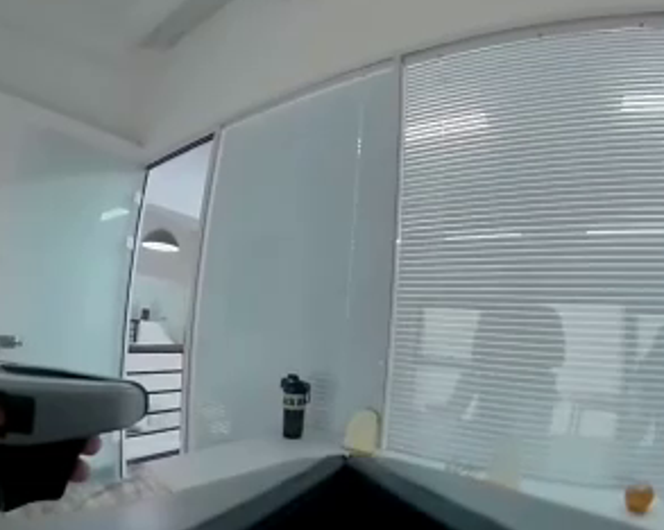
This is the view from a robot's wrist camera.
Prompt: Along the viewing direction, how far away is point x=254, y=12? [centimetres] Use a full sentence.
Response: Seen from the camera, point x=254, y=12 lies at a depth of 201 centimetres.

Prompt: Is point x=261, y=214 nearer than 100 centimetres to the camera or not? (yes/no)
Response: no

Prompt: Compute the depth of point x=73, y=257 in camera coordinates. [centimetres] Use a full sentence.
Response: Judging by eye, point x=73, y=257 is 206 centimetres from the camera.

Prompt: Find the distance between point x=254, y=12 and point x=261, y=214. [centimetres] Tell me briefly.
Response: Straight-line distance, point x=254, y=12 to point x=261, y=214: 153 centimetres.

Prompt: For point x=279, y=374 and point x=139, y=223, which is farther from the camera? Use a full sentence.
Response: Of point x=279, y=374 and point x=139, y=223, the one with the larger depth is point x=139, y=223.

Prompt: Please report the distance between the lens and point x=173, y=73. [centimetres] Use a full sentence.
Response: From where the picture was taken, point x=173, y=73 is about 252 centimetres away.

